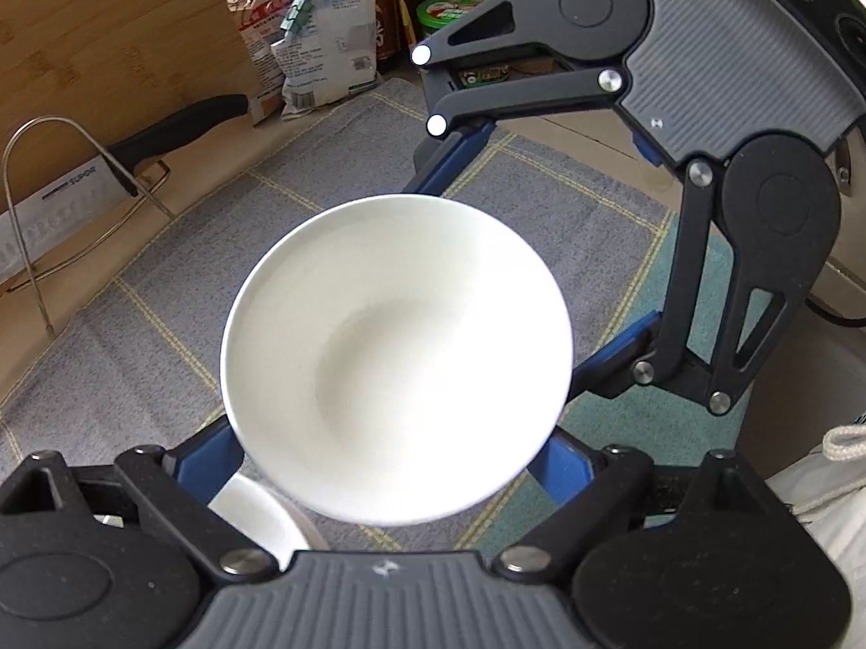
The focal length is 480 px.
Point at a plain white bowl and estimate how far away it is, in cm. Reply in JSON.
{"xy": [396, 352], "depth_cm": 17.3}
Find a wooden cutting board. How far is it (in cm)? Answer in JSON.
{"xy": [90, 11], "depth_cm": 25.1}
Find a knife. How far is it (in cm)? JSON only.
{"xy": [65, 205], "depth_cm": 28.5}
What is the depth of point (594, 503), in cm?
7.3
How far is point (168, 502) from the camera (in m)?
0.07
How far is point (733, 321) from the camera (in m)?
0.11
